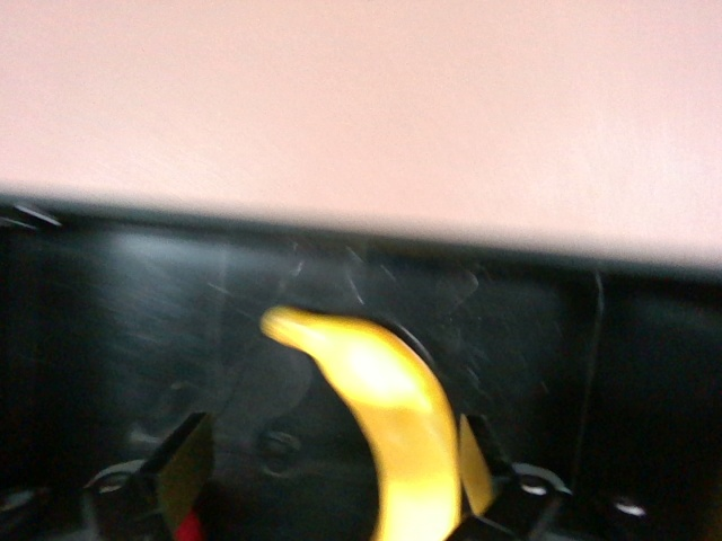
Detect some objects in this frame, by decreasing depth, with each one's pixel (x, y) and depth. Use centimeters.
black plastic bin: [117, 326]; 23.4 cm
yellow banana: [403, 411]; 18.6 cm

